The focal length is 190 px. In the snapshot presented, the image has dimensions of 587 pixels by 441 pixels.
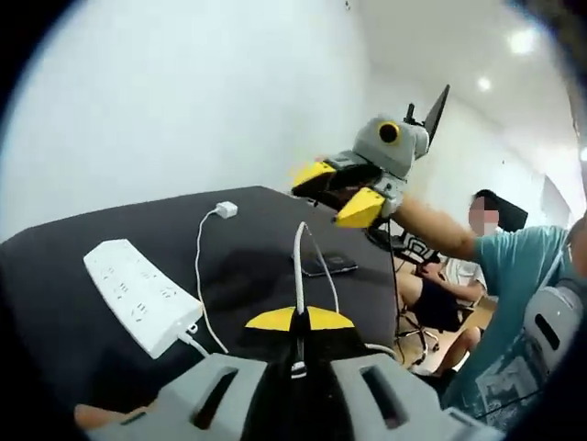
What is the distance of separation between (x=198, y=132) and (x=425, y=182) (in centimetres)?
251.3

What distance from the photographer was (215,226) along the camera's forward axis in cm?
45.8

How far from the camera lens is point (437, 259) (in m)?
1.39

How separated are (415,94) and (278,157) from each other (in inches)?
85.27

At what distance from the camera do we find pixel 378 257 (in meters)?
0.57

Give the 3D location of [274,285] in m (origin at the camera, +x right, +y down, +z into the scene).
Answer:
(-0.041, 0.114, 0.331)

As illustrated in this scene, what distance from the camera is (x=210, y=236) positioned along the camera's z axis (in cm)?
40.6

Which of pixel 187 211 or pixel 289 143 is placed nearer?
pixel 187 211

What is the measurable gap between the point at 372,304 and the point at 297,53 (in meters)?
1.07

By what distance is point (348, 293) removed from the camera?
0.36 m

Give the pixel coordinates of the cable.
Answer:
(297, 266)

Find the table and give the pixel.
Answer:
(110, 230)

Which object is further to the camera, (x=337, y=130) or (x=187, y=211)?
(x=337, y=130)

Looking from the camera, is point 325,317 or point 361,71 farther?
point 361,71

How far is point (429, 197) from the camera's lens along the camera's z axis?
208.4 centimetres

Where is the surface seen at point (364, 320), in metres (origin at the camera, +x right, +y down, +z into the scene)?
(0.119, 0.176, 0.299)

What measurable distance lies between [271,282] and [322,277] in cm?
11.5

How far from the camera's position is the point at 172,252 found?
310 millimetres

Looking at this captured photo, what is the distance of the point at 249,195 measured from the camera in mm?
778
